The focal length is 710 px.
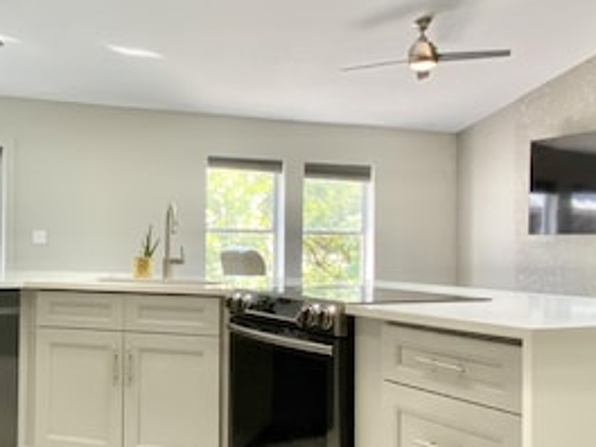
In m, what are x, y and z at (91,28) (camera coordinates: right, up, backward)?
(-1.44, 1.36, -4.81)

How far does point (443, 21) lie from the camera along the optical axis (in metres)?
5.40

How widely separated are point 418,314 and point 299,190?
211 inches

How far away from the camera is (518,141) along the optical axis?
7580mm

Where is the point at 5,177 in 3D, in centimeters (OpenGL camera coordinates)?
(-254, 41, -585)

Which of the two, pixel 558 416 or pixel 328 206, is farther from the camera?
pixel 328 206

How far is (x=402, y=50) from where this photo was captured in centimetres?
578

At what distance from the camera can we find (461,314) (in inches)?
77.7

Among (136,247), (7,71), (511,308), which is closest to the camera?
(511,308)

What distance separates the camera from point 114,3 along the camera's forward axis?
4524 millimetres

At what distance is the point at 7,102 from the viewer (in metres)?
5.88

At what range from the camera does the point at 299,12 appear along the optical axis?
4.95m

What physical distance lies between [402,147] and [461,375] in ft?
20.5

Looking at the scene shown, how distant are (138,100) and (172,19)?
1.59 metres

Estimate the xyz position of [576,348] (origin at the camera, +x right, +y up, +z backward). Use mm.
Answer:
(621, -291, -1771)

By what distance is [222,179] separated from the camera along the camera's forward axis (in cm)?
700

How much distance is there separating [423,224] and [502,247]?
32.6 inches

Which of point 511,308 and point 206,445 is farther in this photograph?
point 206,445

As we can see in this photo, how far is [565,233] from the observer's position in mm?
7044

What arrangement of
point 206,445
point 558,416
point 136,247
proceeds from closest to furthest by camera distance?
point 558,416 < point 206,445 < point 136,247

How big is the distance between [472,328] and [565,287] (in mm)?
5706

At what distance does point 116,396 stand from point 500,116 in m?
5.86

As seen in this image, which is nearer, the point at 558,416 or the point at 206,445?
the point at 558,416
